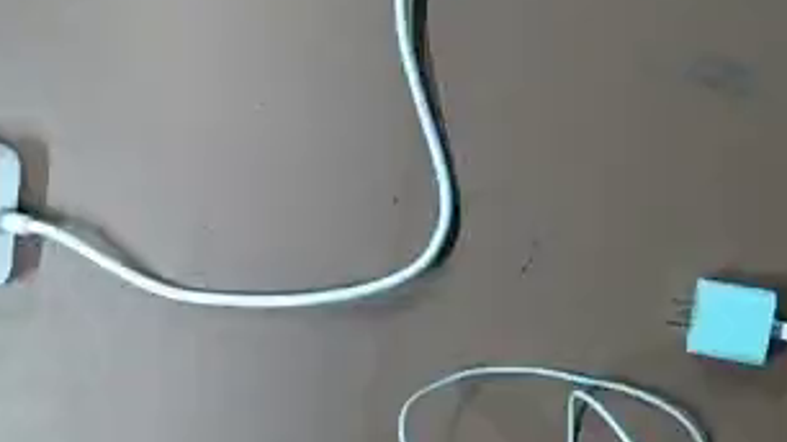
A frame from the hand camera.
Turning the image 90 degrees clockwise, in which half would the charger land, bottom or top?
[a] top
[b] bottom
-> b
Poking the charger so it moves toward the image's vertical centre line: left or right side?
[a] left
[b] right
-> b
